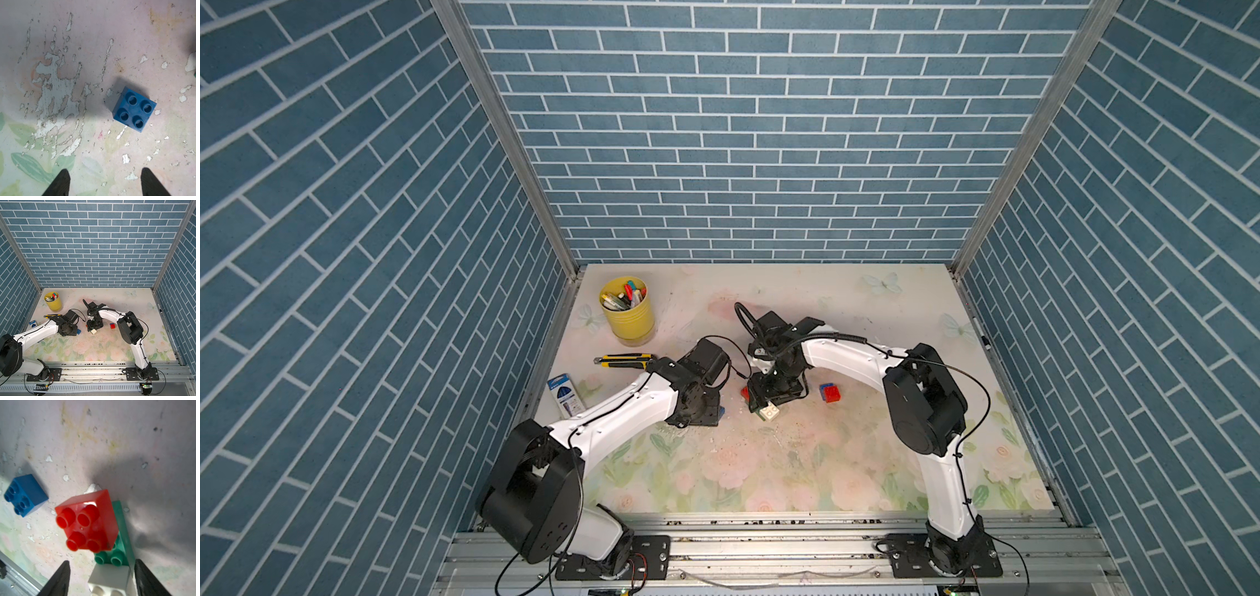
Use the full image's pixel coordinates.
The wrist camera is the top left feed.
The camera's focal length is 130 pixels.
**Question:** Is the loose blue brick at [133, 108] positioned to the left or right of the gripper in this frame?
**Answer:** right

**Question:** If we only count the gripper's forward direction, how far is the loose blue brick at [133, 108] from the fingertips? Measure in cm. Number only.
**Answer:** 4.4

